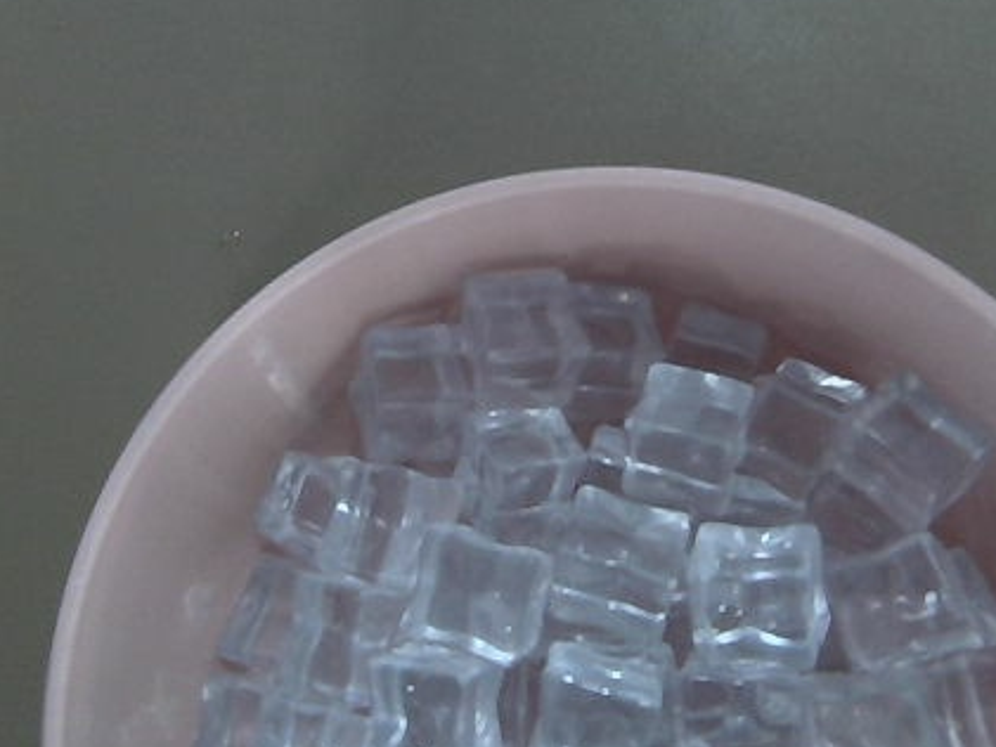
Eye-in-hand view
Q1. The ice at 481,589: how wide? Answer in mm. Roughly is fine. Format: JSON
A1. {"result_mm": 26}

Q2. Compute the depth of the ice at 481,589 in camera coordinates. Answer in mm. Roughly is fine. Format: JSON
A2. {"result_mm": 222}

